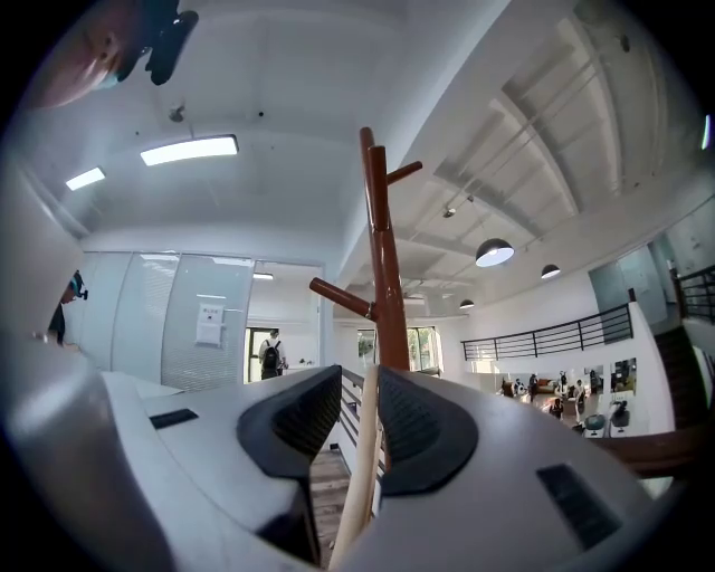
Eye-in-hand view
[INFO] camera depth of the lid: no lid visible
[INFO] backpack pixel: (270, 355)
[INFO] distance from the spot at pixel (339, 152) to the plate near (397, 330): not in frame
